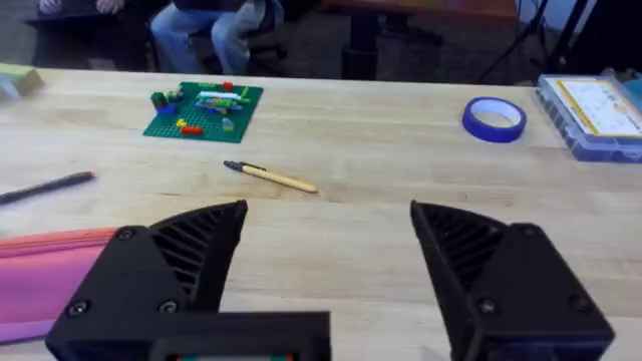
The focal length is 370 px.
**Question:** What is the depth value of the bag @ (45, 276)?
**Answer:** The bag @ (45, 276) appears at a camera distance of 337 mm.

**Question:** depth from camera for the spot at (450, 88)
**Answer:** In this image, the depth of the spot at (450, 88) is roughly 696 mm.

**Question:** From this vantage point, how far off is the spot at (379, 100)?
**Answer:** The scene depth at the spot at (379, 100) is 667 mm.

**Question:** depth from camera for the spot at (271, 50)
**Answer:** Relative to the camera, the spot at (271, 50) sits at a depth of 2392 mm.

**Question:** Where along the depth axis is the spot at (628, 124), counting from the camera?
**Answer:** The spot at (628, 124) has a depth from the camera of 553 mm.

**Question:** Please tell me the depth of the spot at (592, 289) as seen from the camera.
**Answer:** Relative to the camera, the spot at (592, 289) sits at a depth of 410 mm.

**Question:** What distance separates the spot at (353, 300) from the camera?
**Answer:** The spot at (353, 300) has a depth from the camera of 398 mm.

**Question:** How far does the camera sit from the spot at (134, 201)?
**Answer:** Relative to the camera, the spot at (134, 201) sits at a depth of 493 mm.

